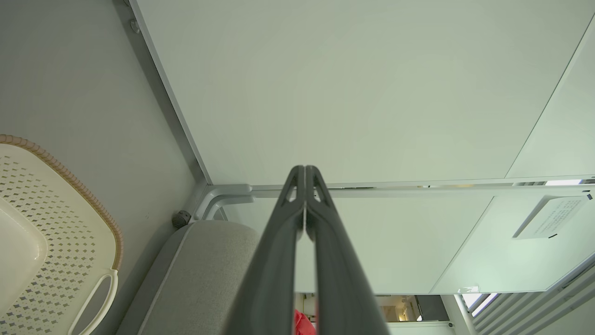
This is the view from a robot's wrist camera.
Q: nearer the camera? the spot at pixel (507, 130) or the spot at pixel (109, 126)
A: The spot at pixel (109, 126), by the look of it.
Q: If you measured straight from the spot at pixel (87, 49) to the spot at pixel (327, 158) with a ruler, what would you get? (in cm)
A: Best guess: 72.4 centimeters.
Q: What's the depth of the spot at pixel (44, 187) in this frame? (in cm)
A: Depth: 32.8 centimeters.
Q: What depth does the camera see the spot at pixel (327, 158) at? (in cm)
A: Roughly 83.1 centimeters.
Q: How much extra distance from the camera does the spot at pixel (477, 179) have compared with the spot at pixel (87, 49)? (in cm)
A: About 36.6 centimeters further away.
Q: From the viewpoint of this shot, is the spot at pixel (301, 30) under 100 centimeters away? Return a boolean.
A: True
